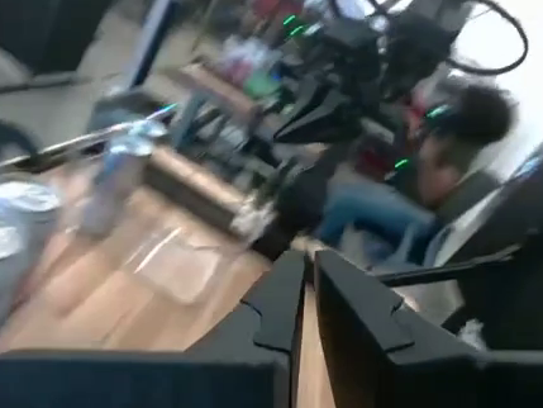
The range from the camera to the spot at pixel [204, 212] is 0.74 m.
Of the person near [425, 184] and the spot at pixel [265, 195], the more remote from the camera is the person near [425, 184].
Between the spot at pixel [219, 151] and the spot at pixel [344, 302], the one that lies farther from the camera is the spot at pixel [219, 151].
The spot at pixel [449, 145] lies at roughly 2.02 m from the camera.
